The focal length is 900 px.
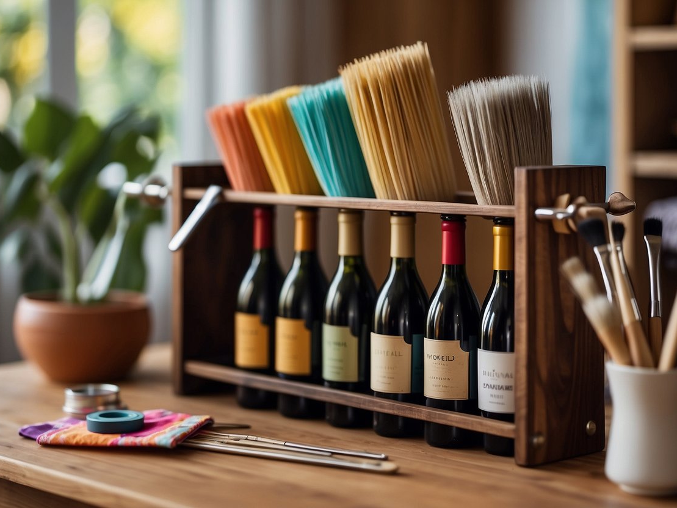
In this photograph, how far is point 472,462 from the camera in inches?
38.6

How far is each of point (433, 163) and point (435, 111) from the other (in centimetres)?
6

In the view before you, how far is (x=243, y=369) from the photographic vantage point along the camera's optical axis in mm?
1248

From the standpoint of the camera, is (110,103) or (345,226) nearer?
(345,226)

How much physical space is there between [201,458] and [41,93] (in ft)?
5.07

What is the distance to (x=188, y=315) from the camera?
1.34m

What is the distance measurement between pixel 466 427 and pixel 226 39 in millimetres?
1771

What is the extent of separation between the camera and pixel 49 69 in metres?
2.28

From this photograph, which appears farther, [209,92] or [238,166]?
[209,92]

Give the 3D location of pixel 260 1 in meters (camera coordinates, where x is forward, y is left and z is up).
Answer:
(2.51, 0.22, 0.70)

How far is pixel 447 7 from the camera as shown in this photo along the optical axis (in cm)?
308

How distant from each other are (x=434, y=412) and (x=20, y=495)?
1.58ft

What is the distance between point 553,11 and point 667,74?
2.54ft

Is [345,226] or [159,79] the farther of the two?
[159,79]

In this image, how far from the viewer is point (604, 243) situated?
88 cm

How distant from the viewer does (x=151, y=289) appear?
2.52 meters

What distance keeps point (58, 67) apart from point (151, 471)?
62.8 inches

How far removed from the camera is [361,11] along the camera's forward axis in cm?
282

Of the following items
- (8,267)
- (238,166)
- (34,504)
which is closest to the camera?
(34,504)

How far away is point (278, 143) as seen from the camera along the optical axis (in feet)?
3.93

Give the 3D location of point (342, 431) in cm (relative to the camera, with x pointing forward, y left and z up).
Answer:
(112, -1, -22)

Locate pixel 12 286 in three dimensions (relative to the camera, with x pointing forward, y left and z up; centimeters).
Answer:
(225, 81, -8)

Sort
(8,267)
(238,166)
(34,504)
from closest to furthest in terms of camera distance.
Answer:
1. (34,504)
2. (238,166)
3. (8,267)
